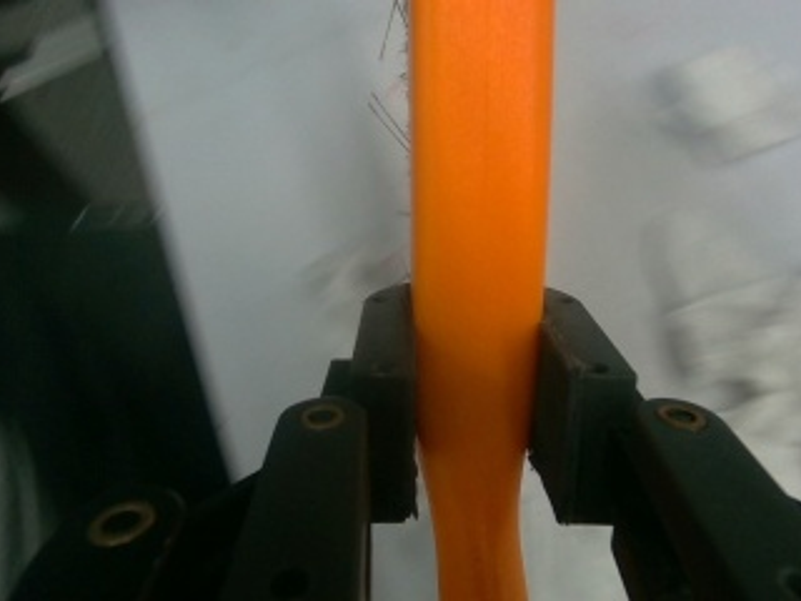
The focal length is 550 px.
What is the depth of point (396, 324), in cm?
9.2
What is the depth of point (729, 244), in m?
0.209
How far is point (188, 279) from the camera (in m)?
0.234
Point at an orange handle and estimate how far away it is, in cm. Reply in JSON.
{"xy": [481, 41], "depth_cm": 7.8}
